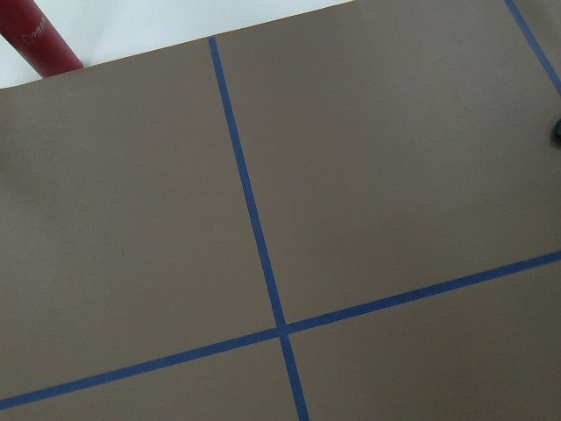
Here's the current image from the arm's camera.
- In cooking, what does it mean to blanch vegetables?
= Briefly boil, then cool quickly
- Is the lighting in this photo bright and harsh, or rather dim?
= Rather dim
- How far is the spot at [384, 315] from where the picture was taken? In cm, please. Number only.
= 42.3
- How far apart are the spot at [123, 368] and the red cylinder @ [39, 35] in real space, point to point? In cm, please. Number only.
= 40.9
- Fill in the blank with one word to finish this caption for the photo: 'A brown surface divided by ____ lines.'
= Blue
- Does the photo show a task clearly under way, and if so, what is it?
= No task is clearly under way; the view is mostly of an empty, marked-out surface.
